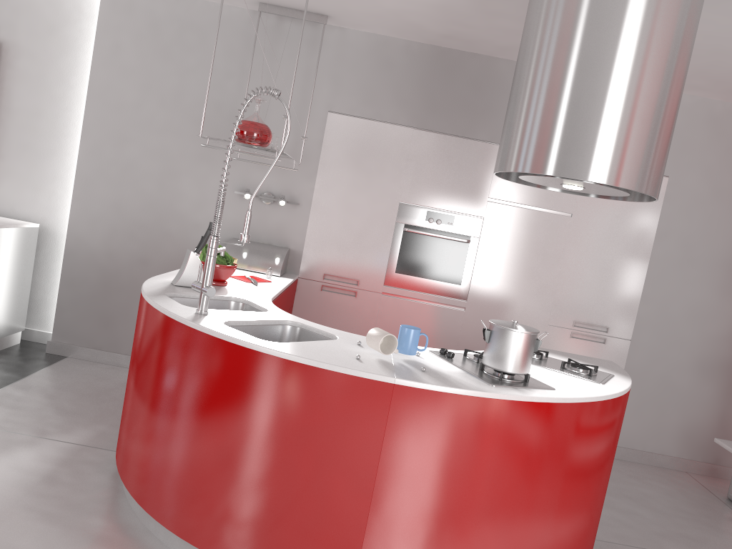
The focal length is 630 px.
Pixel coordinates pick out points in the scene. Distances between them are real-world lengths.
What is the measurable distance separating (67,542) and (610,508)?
9.30 ft

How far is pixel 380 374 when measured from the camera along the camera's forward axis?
208 centimetres

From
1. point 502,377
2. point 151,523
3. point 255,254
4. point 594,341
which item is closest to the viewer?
point 502,377

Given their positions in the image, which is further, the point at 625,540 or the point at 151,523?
the point at 625,540

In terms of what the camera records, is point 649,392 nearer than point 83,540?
No

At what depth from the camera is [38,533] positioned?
92.8 inches

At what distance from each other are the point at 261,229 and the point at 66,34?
6.50 ft

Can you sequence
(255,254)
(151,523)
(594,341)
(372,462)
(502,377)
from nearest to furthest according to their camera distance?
(372,462)
(502,377)
(151,523)
(255,254)
(594,341)

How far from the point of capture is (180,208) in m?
4.42

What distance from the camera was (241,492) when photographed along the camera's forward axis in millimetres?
2208

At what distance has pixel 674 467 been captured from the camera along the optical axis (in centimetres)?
456

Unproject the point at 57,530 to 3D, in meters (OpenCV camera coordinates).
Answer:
(-1.17, 0.97, 2.40)

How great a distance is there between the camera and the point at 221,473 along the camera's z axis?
2.24 m

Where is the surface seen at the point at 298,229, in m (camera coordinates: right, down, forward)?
(-0.47, -0.32, 4.43)

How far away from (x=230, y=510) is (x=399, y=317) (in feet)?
7.97

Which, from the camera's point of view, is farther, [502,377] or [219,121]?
[219,121]

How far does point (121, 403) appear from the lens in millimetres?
3813

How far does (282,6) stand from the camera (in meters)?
4.10

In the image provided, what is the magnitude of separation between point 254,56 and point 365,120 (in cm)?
87

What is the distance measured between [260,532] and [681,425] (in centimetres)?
355

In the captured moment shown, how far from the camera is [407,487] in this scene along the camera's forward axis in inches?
83.5

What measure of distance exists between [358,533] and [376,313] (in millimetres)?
2431

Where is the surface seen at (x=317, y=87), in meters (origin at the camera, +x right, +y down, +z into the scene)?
(-0.33, -1.28, 4.34)
